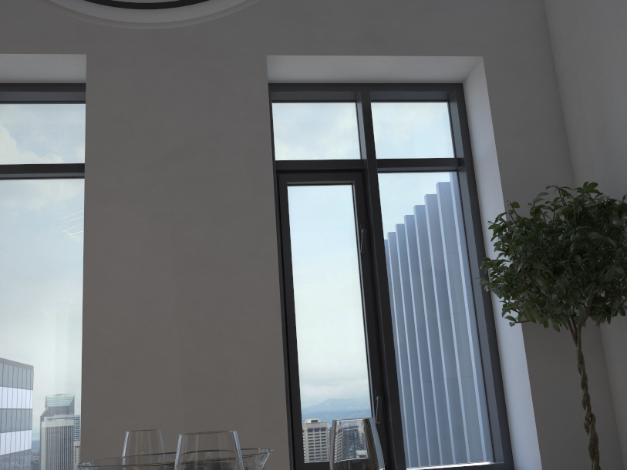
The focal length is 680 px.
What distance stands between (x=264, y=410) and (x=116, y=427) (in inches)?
28.3

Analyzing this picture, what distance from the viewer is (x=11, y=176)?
13.0 feet

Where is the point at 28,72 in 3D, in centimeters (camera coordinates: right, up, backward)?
(-164, 94, -390)

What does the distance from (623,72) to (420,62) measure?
3.75ft

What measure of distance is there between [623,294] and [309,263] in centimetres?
173

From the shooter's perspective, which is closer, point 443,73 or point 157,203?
point 157,203

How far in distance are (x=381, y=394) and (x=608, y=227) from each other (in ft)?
5.20

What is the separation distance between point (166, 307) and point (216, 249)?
0.40m

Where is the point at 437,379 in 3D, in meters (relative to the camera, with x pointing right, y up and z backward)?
(0.73, -0.85, -4.05)

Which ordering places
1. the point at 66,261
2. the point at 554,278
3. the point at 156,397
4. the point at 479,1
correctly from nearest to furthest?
the point at 554,278 → the point at 156,397 → the point at 66,261 → the point at 479,1

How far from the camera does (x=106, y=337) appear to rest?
3391 millimetres

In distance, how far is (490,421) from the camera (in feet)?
13.2

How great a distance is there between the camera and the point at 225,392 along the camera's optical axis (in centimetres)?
341

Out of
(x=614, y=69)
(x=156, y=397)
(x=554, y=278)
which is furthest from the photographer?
(x=614, y=69)

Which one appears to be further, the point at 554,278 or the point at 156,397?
the point at 156,397

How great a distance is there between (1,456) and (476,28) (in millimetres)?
3641

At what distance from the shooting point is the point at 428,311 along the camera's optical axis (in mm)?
4151

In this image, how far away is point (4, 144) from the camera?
404 cm

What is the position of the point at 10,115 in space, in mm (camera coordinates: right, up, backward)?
(-1830, 724, -4090)

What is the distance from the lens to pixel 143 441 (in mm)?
1261

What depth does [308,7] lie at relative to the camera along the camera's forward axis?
4040 millimetres

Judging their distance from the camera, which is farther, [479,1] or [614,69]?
[479,1]

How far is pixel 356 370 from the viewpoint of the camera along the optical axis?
157 inches
